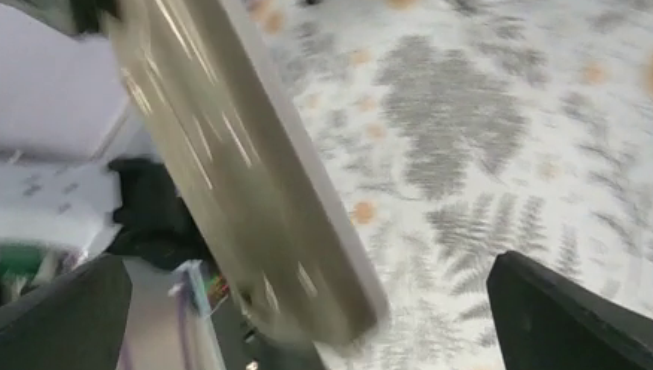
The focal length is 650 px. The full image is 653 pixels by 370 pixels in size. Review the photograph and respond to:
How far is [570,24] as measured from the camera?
0.428m

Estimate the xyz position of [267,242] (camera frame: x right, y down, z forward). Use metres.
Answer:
(-0.013, 0.013, 0.142)

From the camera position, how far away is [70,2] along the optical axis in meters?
0.138

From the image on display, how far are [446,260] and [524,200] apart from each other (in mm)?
72

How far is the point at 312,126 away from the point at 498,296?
462 millimetres

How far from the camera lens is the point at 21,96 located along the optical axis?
0.797 meters

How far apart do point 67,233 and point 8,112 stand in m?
0.386

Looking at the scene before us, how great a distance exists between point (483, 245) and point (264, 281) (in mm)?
324

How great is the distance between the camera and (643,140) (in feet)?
1.256

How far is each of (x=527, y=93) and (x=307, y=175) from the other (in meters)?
0.343

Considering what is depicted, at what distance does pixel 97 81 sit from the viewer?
0.826m

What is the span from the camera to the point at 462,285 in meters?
0.454

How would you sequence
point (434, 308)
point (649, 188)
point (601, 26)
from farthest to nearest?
1. point (434, 308)
2. point (601, 26)
3. point (649, 188)

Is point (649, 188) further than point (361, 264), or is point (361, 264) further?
point (649, 188)

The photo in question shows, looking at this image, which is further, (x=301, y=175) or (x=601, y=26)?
(x=601, y=26)

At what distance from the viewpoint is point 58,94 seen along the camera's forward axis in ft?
2.679

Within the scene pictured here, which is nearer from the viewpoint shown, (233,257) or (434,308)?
(233,257)

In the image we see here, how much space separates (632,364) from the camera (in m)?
0.083

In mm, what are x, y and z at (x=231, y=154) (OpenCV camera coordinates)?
(-20, -7, 138)

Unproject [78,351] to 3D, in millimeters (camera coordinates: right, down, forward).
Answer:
(-45, 30, 115)

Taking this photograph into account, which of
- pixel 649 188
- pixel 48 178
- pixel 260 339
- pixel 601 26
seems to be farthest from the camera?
pixel 260 339

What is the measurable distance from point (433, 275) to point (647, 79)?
19.2cm

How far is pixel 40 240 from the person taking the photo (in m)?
0.497
